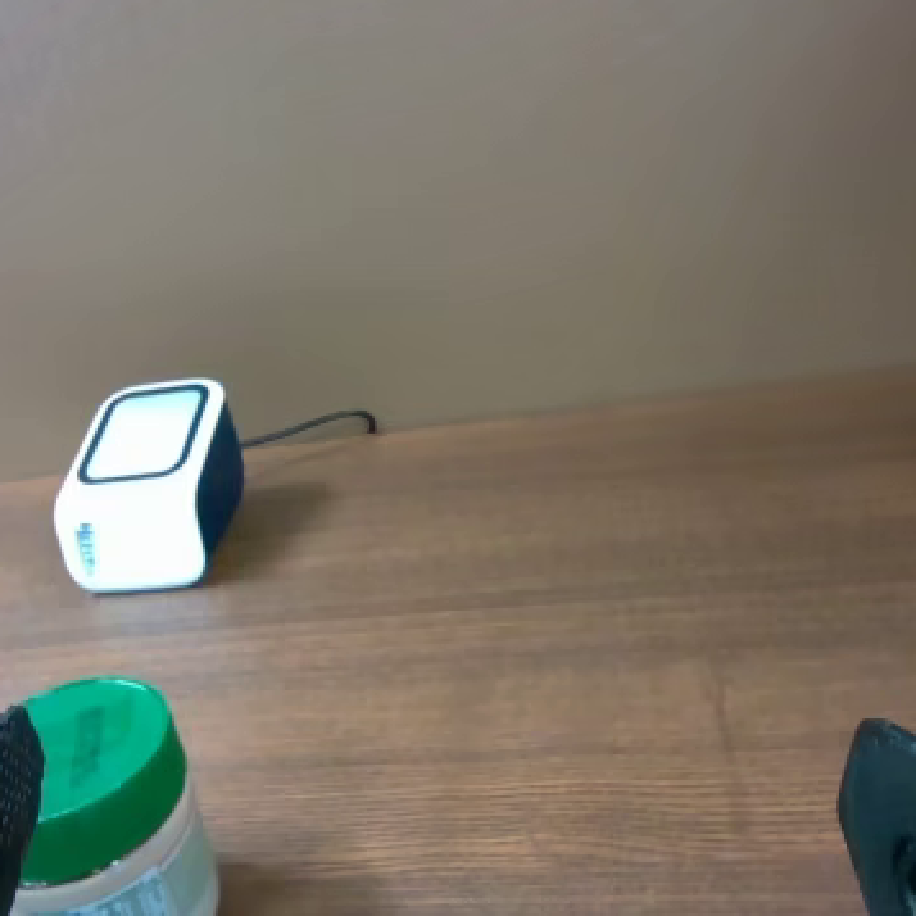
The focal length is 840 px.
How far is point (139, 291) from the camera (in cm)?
61.3
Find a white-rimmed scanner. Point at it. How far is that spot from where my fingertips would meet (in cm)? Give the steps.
Where the fingertips would meet: pixel (439, 756), depth: about 9.5 cm
White-rimmed scanner: pixel (150, 493), depth: about 47.6 cm
Ahead = object depth - fingertip depth = 47.6 - 9.5 = 38.1 cm
Right of the fingertips: about -16.6 cm
Down from the fingertips: about -1.0 cm
Total distance = sqrt(ahead^2 + right^2 + down^2) = sqrt(38.1^2 + (-16.6)^2 + (-1.0)^2) = 41.6 cm
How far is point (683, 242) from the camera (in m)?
0.570
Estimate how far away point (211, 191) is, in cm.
57.7
